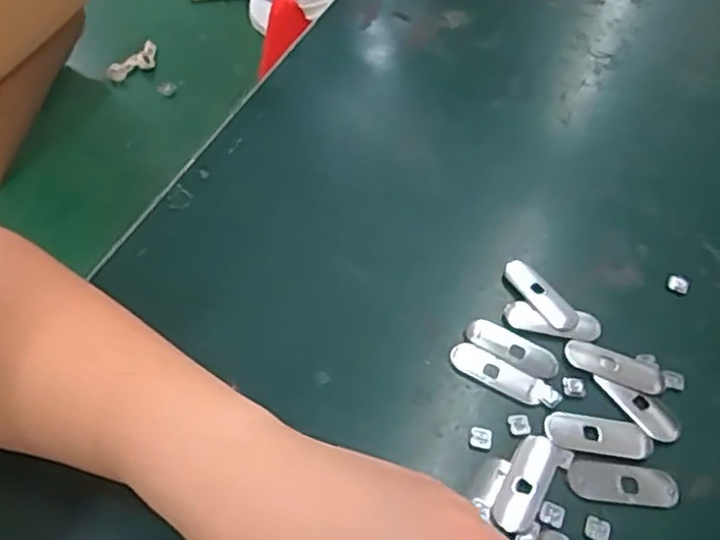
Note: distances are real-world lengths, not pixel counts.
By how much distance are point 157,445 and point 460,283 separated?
0.207m

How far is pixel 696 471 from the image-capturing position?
0.337 meters

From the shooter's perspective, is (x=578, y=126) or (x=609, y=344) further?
(x=578, y=126)

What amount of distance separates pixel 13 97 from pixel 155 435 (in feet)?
3.944

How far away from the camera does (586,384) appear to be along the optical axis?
35.9cm

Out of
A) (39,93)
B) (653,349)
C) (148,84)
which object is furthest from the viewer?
(148,84)

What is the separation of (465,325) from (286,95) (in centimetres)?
21.5

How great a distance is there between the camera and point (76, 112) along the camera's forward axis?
55.10 inches

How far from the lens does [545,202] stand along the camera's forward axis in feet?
1.439

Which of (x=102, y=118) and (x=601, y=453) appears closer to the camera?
(x=601, y=453)

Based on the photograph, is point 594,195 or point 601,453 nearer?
point 601,453

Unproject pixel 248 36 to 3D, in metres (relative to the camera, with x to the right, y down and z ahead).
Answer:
(-0.258, -0.542, 1.594)

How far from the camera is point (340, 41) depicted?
522 millimetres

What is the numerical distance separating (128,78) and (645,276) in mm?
1325

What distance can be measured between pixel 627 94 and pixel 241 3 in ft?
4.389

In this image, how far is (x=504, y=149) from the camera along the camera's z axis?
0.465 m

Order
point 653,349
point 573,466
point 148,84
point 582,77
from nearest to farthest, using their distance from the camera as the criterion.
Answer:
point 573,466
point 653,349
point 582,77
point 148,84

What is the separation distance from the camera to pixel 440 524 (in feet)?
0.715

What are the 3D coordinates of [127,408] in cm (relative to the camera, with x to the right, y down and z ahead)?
(-8.4, 5.0, 24.6)

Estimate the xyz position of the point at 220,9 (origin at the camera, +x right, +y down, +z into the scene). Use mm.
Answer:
(-338, -630, 1662)

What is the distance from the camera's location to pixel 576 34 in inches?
21.47

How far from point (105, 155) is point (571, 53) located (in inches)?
41.01

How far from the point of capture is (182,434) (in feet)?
0.777
